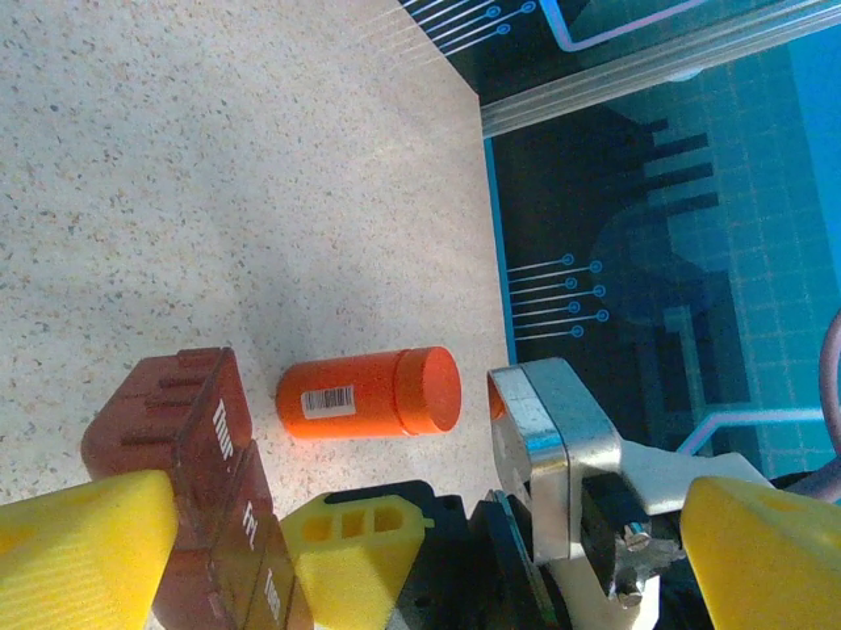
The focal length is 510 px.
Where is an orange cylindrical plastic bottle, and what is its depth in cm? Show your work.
Position in the image: (368, 393)
Endpoints: (276, 406), (460, 388)
Size in the image = √((460 - 276)² + (406 - 388)²) = 185 px
Physical size ≈ 11.8 cm
Depth = focal length × physical size / size in the image = 510 × 11.8 / 185 = 32.5 cm
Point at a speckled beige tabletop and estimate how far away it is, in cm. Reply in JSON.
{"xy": [197, 158], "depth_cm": 30.4}
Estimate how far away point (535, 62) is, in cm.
73.0
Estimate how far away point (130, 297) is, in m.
0.254
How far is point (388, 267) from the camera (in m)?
0.480
